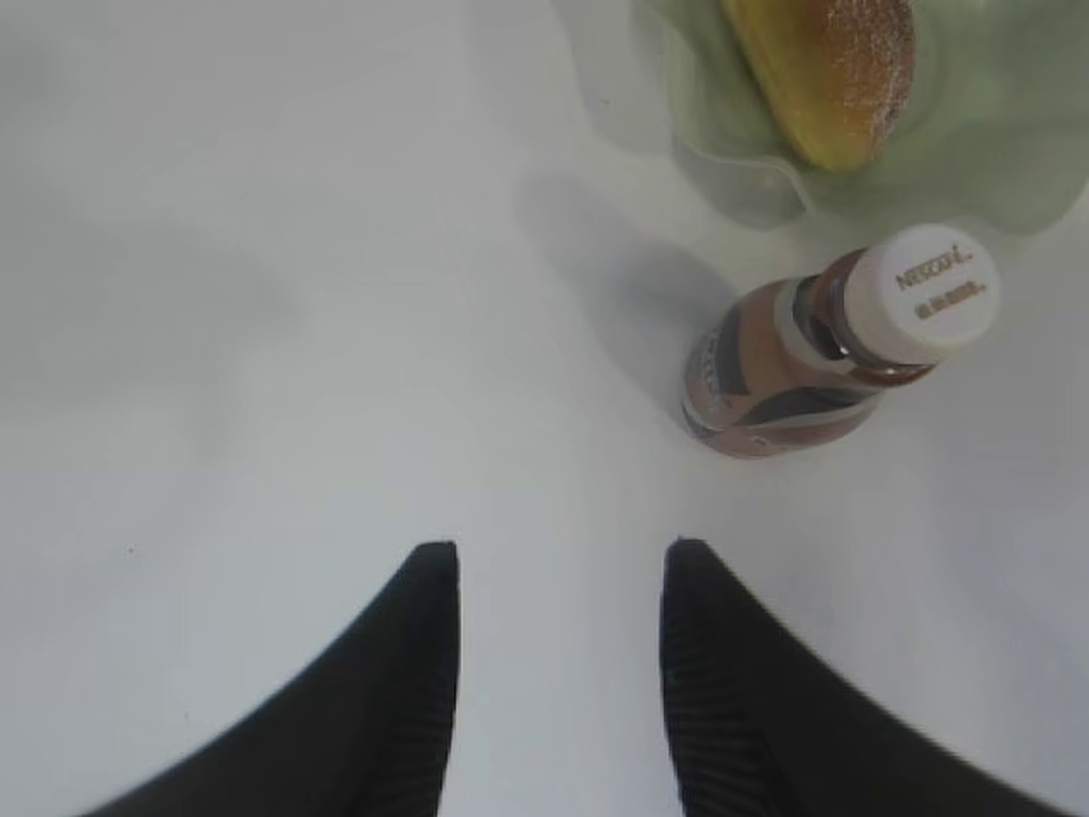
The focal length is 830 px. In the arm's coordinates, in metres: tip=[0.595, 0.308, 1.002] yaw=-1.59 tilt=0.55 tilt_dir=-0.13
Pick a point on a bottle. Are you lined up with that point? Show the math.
Bottle: at (800, 361)
Spot straight below the gripper: (515, 555)
Gap right in the picture ≈ 0.077 m
Gap up in the picture ≈ 0.057 m
Picture right, in the arm's axes = (cos(yaw), sin(yaw)) = (cos(-1.59), sin(-1.59)) = (-0.019, -1.000)
Picture up, in the arm's axes = (-sin(yaw), cos(yaw)) = (1.000, -0.019)
Move = gap right · picture right + gap up · picture up = 0.077 · (-0.019, -1.000) + 0.057 · (1.000, -0.019) = (0.056, -0.078) m
Target = tip + move = (0.595, 0.308) + (0.056, -0.078) = (0.651, 0.230) m
Length of the move = √(0.056² + (-0.078)²) = 0.096 m
Lined up (within 0.02 m)? 0.096 ≥ 0.02, so no
